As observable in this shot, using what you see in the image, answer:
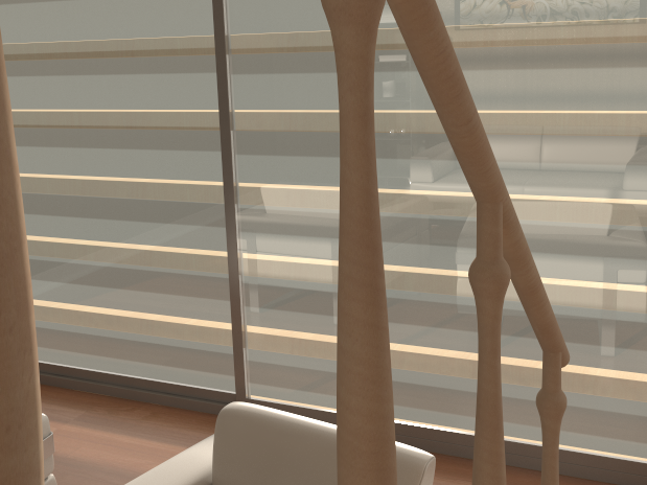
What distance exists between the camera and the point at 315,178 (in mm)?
3591

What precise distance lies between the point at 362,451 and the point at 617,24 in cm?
257

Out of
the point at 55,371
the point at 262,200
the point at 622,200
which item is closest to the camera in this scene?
the point at 622,200

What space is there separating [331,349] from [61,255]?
140 centimetres

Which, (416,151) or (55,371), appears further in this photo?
(55,371)

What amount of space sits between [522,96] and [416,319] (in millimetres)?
927

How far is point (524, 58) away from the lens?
10.4 feet

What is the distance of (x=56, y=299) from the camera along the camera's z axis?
4.32 m

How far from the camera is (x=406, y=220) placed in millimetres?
3477

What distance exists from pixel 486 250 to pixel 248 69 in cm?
260

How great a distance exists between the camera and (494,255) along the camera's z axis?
3.75 feet

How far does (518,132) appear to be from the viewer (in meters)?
3.23

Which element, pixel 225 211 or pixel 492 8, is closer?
pixel 492 8

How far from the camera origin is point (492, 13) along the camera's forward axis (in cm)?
317

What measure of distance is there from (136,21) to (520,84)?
5.28 feet

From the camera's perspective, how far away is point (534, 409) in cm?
345

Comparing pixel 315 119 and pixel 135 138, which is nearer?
pixel 315 119

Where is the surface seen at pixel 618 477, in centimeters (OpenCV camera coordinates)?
(104, 83, 337)

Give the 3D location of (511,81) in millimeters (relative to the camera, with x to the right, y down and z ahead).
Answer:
(643, -554, 3198)

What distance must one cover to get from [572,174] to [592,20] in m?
0.51

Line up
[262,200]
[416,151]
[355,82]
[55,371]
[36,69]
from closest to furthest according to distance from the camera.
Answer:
[355,82] < [416,151] < [262,200] < [36,69] < [55,371]

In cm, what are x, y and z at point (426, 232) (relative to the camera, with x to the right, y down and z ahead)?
(38, -4, 346)

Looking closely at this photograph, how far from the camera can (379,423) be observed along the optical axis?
0.78 metres
